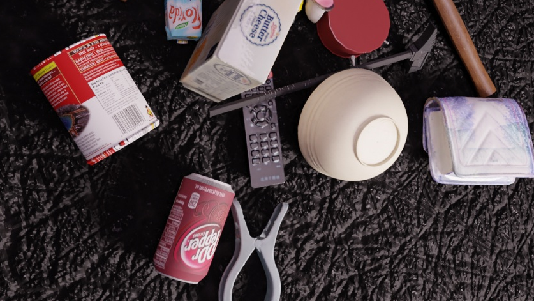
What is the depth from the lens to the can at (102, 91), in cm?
64.0
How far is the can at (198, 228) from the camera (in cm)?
67.8
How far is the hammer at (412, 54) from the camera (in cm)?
75.8
